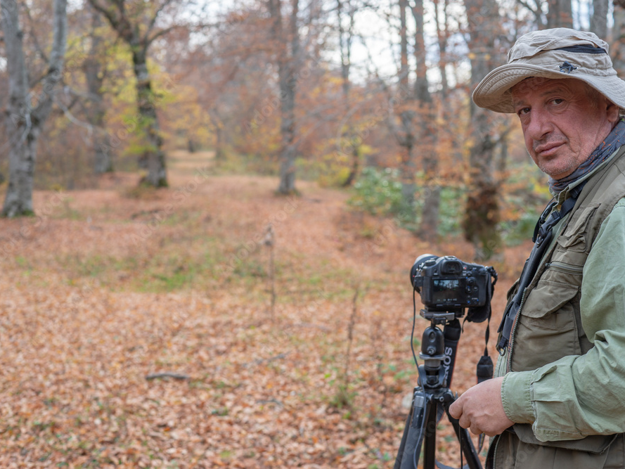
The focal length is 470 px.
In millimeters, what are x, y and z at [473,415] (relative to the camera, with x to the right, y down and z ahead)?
(491, 552, 1410)

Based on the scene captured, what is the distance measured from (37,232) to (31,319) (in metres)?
5.23

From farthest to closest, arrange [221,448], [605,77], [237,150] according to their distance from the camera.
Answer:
[237,150] > [221,448] > [605,77]

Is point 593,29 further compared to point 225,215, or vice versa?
point 225,215

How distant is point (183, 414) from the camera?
13.8 feet

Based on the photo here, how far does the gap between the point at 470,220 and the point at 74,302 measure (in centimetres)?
726

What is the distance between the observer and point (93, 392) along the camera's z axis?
14.6ft

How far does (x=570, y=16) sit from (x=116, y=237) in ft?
31.4

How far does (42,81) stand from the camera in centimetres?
1276

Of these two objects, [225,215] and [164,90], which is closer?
[225,215]

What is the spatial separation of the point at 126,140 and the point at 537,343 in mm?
19171

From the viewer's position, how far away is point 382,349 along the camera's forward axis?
5.51 metres

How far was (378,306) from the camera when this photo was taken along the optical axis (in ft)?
24.1

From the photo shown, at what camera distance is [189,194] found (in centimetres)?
1676

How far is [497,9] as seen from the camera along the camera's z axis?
7303 mm

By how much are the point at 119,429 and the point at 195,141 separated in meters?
39.0

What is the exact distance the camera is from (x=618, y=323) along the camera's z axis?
3.74 feet

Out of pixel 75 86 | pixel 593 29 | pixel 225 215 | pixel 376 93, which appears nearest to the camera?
pixel 593 29

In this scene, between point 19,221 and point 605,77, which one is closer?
point 605,77

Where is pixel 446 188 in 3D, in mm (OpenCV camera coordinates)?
(4391, -1524, 15225)

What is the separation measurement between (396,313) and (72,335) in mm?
4296

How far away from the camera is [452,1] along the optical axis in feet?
23.4

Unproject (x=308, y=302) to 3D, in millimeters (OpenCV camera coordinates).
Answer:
(-53, 1101, 7555)
